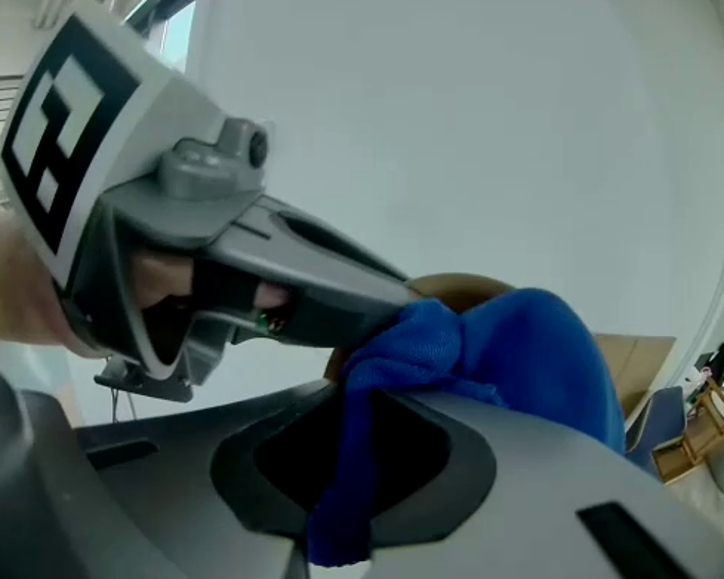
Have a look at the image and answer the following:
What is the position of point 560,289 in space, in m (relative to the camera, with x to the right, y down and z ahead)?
(0.587, 0.011, 0.533)

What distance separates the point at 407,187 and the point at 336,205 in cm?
20.2

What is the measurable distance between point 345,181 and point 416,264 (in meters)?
0.303

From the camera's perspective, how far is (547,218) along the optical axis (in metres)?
0.467

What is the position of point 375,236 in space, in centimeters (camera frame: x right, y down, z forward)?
(3.7, -14.8, 60.7)

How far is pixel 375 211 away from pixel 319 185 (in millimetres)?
178

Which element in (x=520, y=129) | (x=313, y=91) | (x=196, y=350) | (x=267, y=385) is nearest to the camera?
(x=196, y=350)

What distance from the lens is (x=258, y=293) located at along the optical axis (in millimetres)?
84

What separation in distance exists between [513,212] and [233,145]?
0.615 metres

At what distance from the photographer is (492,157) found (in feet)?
1.458

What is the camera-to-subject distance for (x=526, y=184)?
44.8 cm

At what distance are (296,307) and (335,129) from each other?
599 millimetres

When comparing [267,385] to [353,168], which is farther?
[267,385]

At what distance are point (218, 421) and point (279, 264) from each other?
5.5 cm

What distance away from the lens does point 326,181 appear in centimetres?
57.3

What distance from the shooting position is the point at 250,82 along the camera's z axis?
47.7cm

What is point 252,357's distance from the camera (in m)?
0.683

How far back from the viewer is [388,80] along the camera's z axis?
1.372 ft

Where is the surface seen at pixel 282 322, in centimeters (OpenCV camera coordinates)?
(-3.5, 1.5, 9.5)

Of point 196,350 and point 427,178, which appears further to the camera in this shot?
point 427,178

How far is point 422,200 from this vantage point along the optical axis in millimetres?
535

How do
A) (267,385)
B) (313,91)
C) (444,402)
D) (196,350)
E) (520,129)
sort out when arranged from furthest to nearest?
(267,385) → (313,91) → (520,129) → (196,350) → (444,402)

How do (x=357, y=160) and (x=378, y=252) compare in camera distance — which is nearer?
(x=357, y=160)
